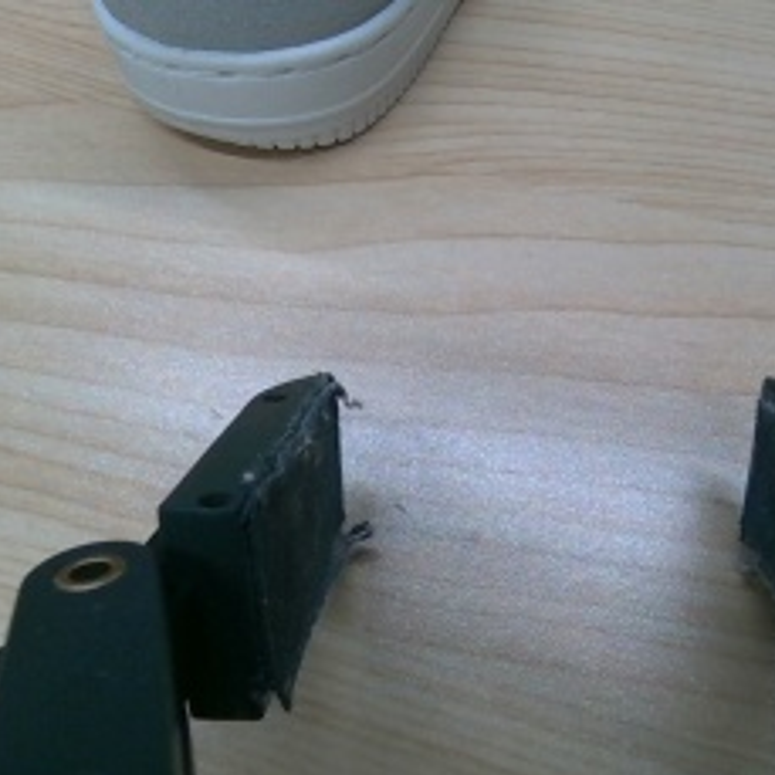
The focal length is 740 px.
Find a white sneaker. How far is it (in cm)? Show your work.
Pixel: (275, 76)
Edges: (126, 74), (414, 74)
Span in the image = 414 − 126 = 288 px
True span ≈ 5.3 cm
Distance from the camera = focal length × true span ÷ span in the image = 740 × 5.3 ÷ 288 = 13.6 cm
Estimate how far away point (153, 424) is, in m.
0.116
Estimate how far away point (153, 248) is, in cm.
13.3
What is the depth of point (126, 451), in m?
0.114
